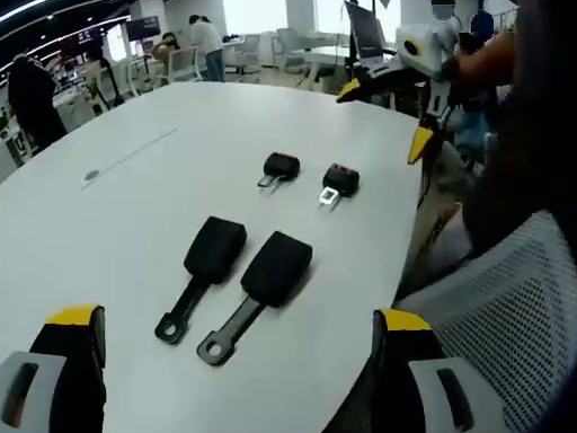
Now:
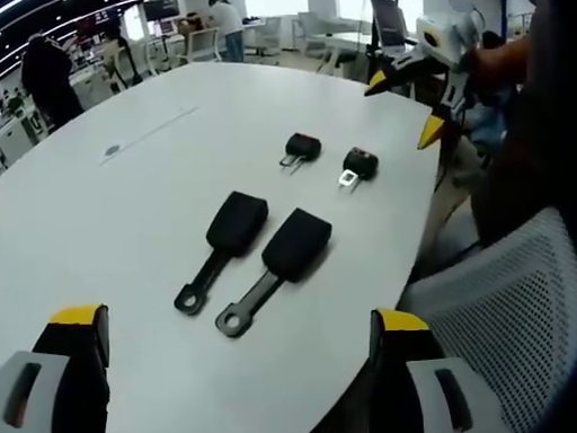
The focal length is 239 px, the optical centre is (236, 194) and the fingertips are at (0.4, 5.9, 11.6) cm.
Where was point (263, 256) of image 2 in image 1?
[242, 282]
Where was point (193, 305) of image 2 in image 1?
[173, 333]
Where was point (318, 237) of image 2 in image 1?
[299, 260]
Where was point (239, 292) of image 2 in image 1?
[220, 320]
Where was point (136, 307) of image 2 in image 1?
[118, 334]
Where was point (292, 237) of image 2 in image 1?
[271, 261]
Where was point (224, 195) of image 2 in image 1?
[202, 221]
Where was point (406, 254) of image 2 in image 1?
[391, 271]
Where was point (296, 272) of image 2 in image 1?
[278, 297]
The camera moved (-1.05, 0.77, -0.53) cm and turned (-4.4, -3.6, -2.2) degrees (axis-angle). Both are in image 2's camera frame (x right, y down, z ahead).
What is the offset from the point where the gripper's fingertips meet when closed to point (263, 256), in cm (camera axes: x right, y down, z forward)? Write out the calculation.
Match in image 1: (242, 282)
Lens distortion: small
Without the rotation = (242, 282) rotated by (4.4, 3.6, 2.2) degrees = (254, 262)
Shift in x = 254 - 263 = -9 px, too small to triangulate
Estimated depth ≈ 24.1 cm
Right of the camera ≈ 2.8 cm
Down from the camera ≈ 6.4 cm
Offset = (right, down, depth) - fingertips = (2.8, 6.4, 24.1) - (0.4, 5.9, 11.6) = (2.4, 0.5, 12.5) cm
Between the fingers? no
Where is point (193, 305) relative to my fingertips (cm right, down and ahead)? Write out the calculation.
Match in image 1: (173, 333)
Lens distortion: too large to triangulate
Estimated depth ≈ 22.5 cm
Right of the camera ≈ -4.4 cm
Down from the camera ≈ 11.4 cm
Offset = (right, down, depth) - fingertips = (-4.4, 11.4, 22.5) - (0.4, 5.9, 11.6) = (-4.8, 5.5, 10.9) cm
Between the fingers? no
